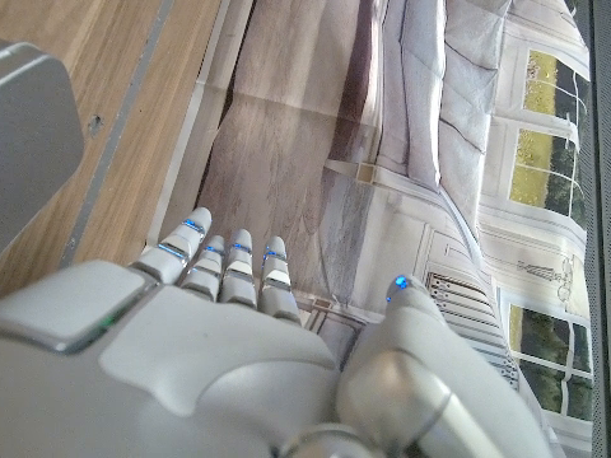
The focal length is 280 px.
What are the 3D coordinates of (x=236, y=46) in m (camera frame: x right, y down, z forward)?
(-0.107, -0.258, 0.438)

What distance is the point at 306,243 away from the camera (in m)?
0.397

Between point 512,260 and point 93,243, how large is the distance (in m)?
0.707

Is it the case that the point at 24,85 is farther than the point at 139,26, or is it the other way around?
the point at 139,26

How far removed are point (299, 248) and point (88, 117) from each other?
10.48 inches

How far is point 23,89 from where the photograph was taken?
0.361 feet

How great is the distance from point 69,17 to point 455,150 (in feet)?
1.973

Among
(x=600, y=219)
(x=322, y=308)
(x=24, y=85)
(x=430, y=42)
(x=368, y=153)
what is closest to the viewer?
(x=24, y=85)

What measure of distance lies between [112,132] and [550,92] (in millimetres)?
852

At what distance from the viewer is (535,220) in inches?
23.78

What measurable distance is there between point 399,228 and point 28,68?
1.298 feet

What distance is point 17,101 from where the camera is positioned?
0.109 meters

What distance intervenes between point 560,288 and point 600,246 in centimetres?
98.5

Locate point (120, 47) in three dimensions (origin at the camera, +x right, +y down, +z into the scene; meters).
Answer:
(-0.140, -0.126, 0.211)

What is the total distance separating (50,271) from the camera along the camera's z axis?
194mm

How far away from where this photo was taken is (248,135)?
417 mm

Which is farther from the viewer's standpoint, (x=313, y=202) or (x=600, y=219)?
(x=600, y=219)

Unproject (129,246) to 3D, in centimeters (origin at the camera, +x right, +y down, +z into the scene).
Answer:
(-20.8, 1.9, 32.4)

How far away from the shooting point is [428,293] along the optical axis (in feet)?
1.368

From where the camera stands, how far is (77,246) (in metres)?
0.219

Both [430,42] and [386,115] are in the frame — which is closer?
[386,115]

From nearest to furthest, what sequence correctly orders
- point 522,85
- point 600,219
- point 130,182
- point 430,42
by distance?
point 130,182 → point 430,42 → point 522,85 → point 600,219

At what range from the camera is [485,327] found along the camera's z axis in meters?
0.435
